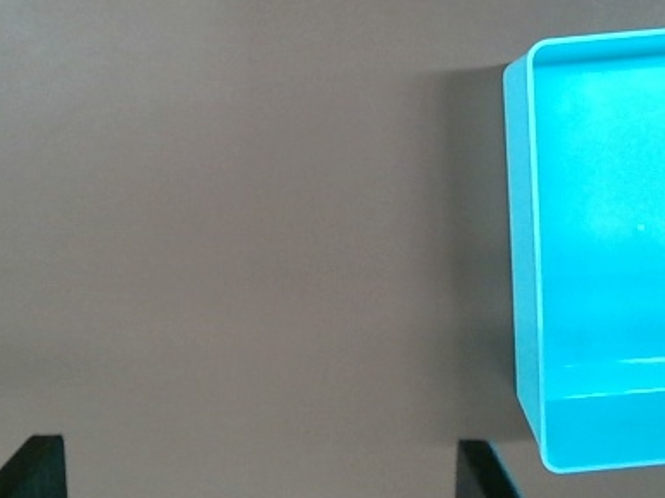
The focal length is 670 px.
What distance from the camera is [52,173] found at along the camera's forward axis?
552mm

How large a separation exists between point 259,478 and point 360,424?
104 mm

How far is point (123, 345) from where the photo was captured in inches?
22.86

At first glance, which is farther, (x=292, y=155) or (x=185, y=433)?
(x=185, y=433)

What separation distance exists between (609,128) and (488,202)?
0.114 metres

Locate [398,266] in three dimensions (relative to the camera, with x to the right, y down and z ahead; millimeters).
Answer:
(56, 14, 569)

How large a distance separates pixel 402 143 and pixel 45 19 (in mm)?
310

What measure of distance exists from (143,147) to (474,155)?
275mm

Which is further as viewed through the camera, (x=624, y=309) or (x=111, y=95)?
(x=624, y=309)

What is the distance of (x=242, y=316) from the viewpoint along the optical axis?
0.576 meters

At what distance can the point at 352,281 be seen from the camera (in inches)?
22.50

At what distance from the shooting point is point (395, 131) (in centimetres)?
54.8

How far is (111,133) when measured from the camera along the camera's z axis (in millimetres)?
546

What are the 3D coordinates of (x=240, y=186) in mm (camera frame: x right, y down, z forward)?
(-77, -52, 555)

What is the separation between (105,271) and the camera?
0.568 m

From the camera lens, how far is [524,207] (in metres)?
0.504

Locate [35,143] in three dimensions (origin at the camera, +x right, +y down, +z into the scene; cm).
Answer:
(-25.0, -8.8, 54.7)

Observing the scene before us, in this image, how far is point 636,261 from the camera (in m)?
0.568

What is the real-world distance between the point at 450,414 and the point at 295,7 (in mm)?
370

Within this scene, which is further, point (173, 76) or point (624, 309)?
point (624, 309)

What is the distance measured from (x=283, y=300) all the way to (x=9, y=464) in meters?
0.441
